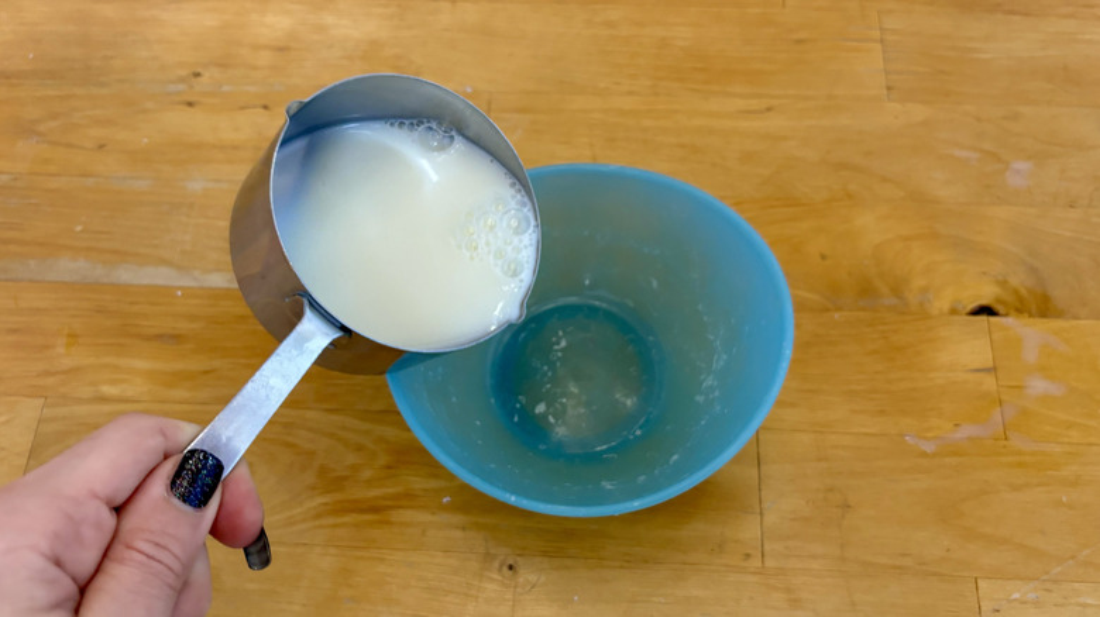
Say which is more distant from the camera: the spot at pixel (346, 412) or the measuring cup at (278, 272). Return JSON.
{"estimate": "spot at pixel (346, 412)"}
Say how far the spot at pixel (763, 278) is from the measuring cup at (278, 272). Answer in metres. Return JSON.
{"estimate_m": 0.161}
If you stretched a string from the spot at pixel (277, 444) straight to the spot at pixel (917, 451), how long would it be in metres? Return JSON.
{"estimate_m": 0.239}
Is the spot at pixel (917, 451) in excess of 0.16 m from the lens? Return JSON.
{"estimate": true}
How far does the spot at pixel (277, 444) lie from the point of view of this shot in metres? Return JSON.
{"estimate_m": 0.384}
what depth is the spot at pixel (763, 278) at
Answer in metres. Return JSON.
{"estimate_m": 0.349}
